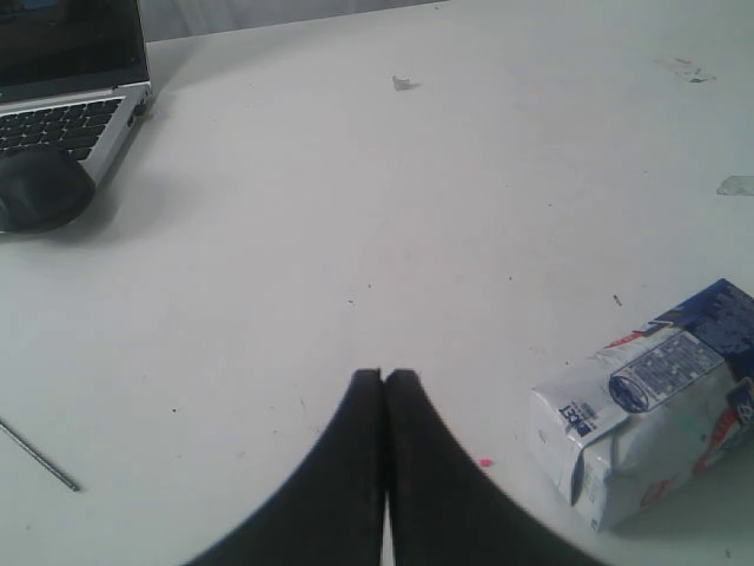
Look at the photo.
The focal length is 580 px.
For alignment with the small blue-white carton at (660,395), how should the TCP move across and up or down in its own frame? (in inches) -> right by 3.6 inches, down by 1.5 inches
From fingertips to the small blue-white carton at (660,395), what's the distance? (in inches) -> 4.7 inches
